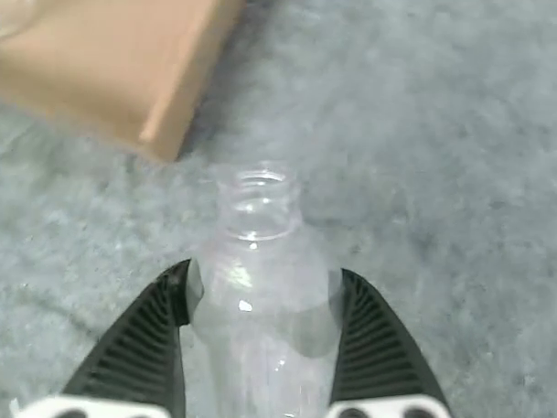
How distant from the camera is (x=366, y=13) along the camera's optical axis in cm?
23.4

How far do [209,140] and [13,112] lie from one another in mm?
99

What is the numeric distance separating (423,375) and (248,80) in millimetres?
180

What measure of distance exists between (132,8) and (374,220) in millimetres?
173

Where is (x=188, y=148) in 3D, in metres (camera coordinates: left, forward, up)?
(0.048, 0.221, 0.032)

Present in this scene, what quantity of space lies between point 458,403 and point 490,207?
0.363 feet

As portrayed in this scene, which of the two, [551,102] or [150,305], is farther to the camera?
[551,102]

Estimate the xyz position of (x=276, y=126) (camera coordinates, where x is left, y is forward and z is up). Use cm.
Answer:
(0.1, 22.5, 4.5)

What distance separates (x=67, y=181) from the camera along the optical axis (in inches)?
8.39

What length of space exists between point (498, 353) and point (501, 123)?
5.14 inches

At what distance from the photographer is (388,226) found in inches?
9.00

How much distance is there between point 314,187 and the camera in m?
0.226

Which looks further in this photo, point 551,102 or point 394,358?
point 551,102

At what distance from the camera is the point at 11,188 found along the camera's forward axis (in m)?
0.210

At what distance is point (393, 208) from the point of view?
0.754ft

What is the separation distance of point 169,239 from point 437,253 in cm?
14.7

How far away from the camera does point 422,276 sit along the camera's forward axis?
229mm

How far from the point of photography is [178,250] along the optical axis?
0.217m

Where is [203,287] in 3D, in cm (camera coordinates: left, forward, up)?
(2.3, 12.7, -2.4)

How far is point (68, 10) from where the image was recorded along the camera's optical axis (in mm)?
218

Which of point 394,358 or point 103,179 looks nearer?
point 394,358
